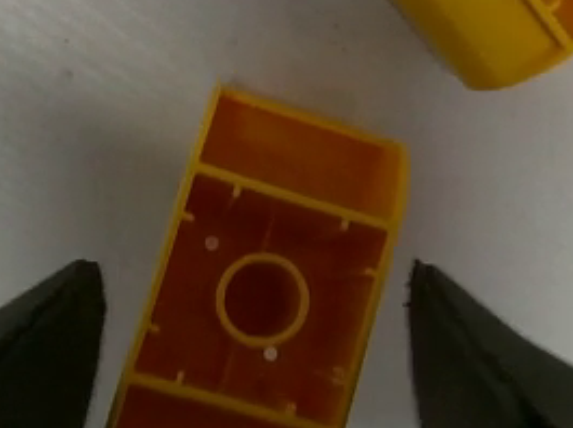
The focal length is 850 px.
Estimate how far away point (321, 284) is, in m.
0.123
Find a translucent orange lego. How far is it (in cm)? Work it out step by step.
Pixel: (238, 381)
Endpoints: (158, 276), (366, 343)
Apparent size = sqrt((366 - 158)**2 + (343 - 276)**2) = 219 px
True size ~ 3.0 cm
Distance = focal length * true size / apparent size = 850 * 3.0 / 219 = 11.6 cm
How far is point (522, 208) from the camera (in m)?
0.155
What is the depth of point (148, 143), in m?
0.152
